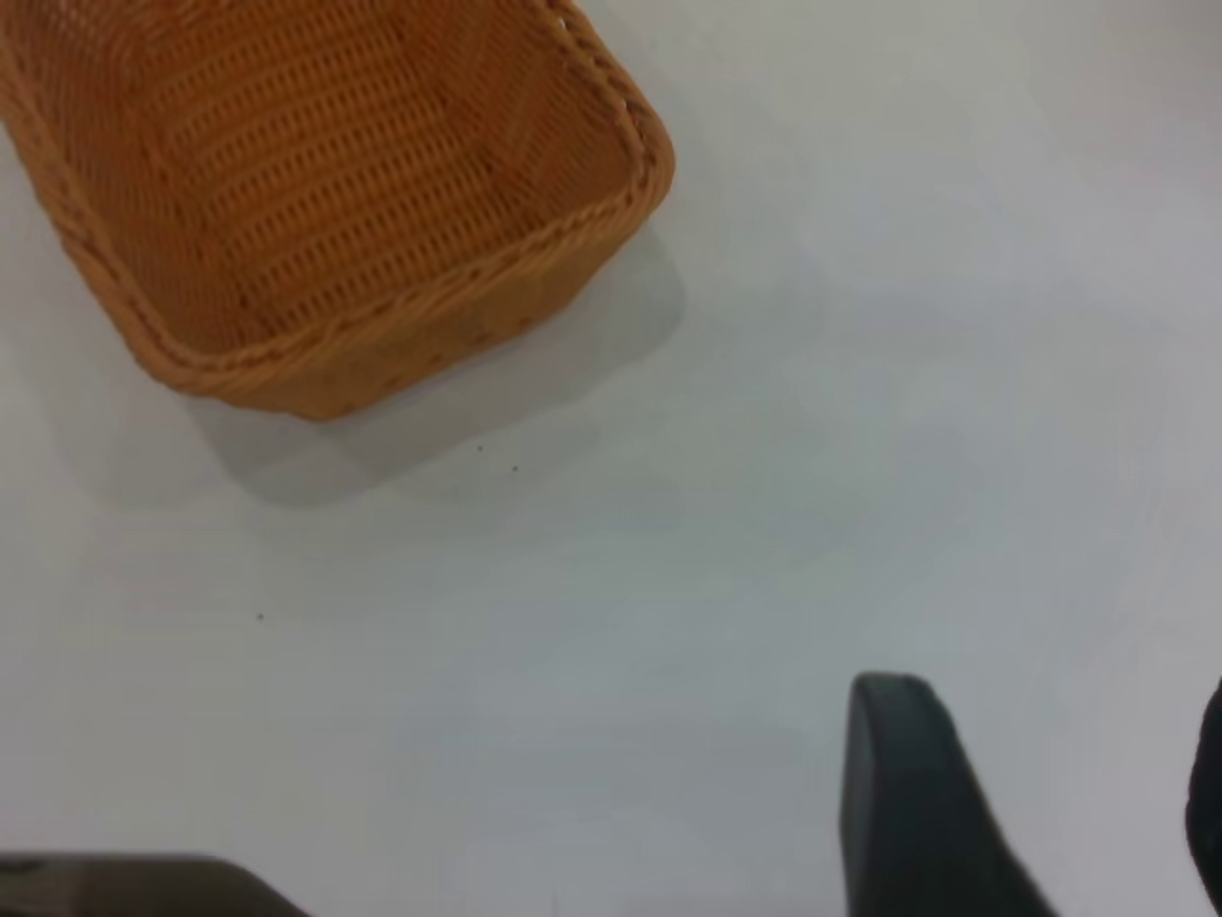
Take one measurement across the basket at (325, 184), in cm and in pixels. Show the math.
Actual size ≈ 20.9 cm
Edges: (46, 210), (653, 210)
Apparent size = 653 - 46 = 607 px
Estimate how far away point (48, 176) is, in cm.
40.9
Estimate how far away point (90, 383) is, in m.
0.467
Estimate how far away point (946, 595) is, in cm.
42.7
